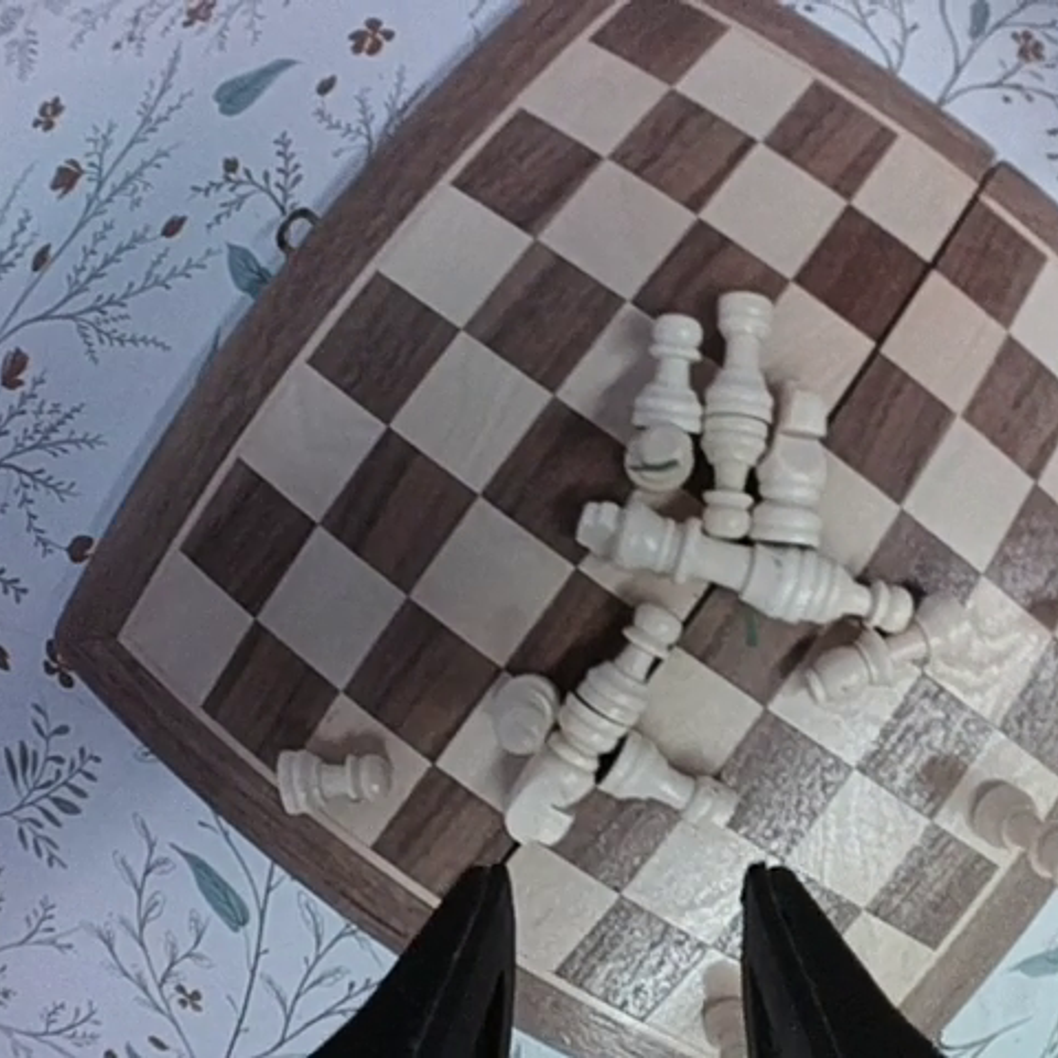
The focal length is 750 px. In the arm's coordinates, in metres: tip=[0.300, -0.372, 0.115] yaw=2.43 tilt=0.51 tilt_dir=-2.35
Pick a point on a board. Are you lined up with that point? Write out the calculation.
Board: at (340, 549)
Spot straight below the gripper: (617, 768)
Error right in the image ≈ -0.069 m
Error up in the image ≈ 0.049 m
Image right, in the arm's axes = (cos(yaw), sin(yaw)) = (cos(2.43), sin(2.43)) = (-0.757, 0.653)
Image up, in the arm's axes = (-sin(yaw), cos(yaw)) = (-0.653, -0.757)
Move = error right × image right + error up × image up = -0.069 × (-0.757, 0.653) + 0.049 × (-0.653, -0.757) = (0.020, -0.082) m
Target = tip + move = (0.300, -0.372) + (0.020, -0.082) = (0.320, -0.454) m
Distance to move = √(0.020² + (-0.082)²) = 0.084 m
Lined up (within 0.02 m)? 0.084 ≥ 0.02, so no
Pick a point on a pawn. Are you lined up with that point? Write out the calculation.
Pawn: at (307, 781)
Spot straight below the gripper: (617, 768)
Error right in the image ≈ -0.074 m
Error up in the image ≈ -0.007 m
Image right, in the arm's axes = (cos(yaw), sin(yaw)) = (cos(2.43), sin(2.43)) = (-0.757, 0.653)
Image up, in the arm's axes = (-sin(yaw), cos(yaw)) = (-0.653, -0.757)
Move = error right × image right + error up × image up = -0.074 × (-0.757, 0.653) + (-0.007) × (-0.653, -0.757) = (0.061, -0.043) m
Target = tip + move = (0.300, -0.372) + (0.061, -0.043) = (0.361, -0.415) m
Distance to move = √(0.061² + (-0.043)²) = 0.075 m
Lined up (within 0.02 m)? 0.075 ≥ 0.02, so no
